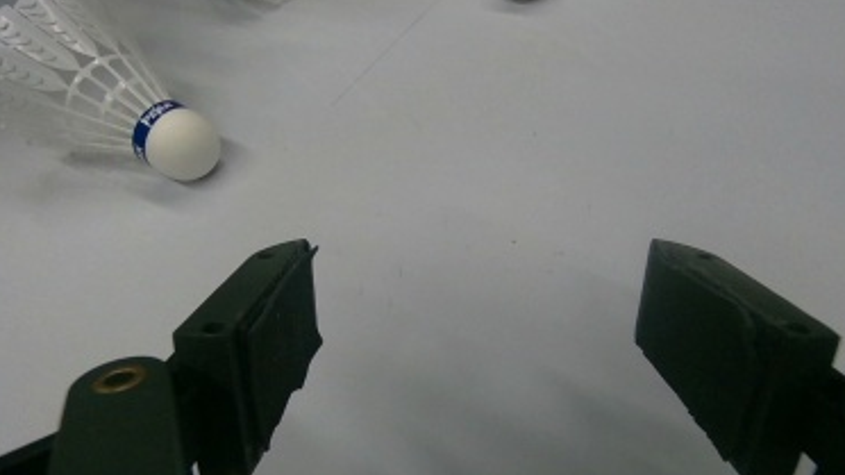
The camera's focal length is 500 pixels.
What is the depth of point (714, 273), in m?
0.080
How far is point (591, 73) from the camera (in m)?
0.195
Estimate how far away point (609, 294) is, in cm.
13.5
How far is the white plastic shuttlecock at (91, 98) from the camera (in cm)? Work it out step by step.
Real size ≈ 4.6 cm
Endpoints: (51, 141), (138, 51)
Size in pixels = √((138 - 51)² + (141 - 51)²) = 125 px
Distance = focal length · real size / size in pixels = 500 · 4.6 / 125 = 18.4 cm
